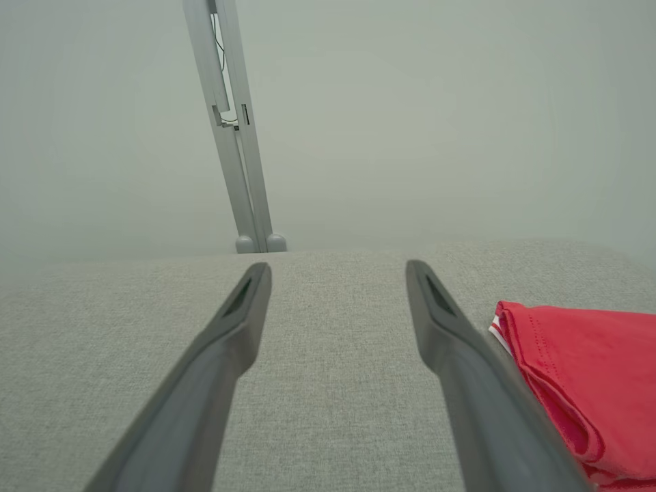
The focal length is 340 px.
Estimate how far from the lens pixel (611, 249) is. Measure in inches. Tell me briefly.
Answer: Pixel (611, 249) is at a depth of 16.1 inches.
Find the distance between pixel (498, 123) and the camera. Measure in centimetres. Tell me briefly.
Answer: From where the picture was taken, pixel (498, 123) is about 60.0 centimetres away.
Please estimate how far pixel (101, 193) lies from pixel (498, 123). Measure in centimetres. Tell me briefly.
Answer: Taking depth into account, pixel (101, 193) and pixel (498, 123) are 78.4 centimetres apart.
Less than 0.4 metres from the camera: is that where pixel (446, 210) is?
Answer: No.
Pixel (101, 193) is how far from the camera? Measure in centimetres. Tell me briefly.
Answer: Pixel (101, 193) has a depth from the camera of 68.2 centimetres.
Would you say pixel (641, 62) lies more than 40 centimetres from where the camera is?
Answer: Yes.
